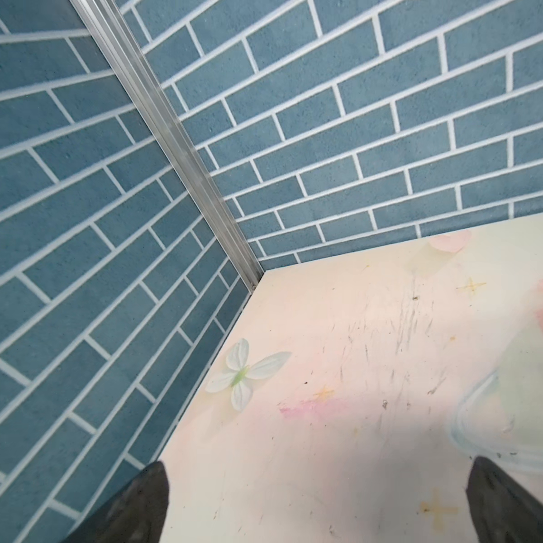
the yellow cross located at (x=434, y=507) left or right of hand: right
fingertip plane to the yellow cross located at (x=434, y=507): 6.4 cm
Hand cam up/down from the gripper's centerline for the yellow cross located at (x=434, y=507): down
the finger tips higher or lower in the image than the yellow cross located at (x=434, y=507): higher
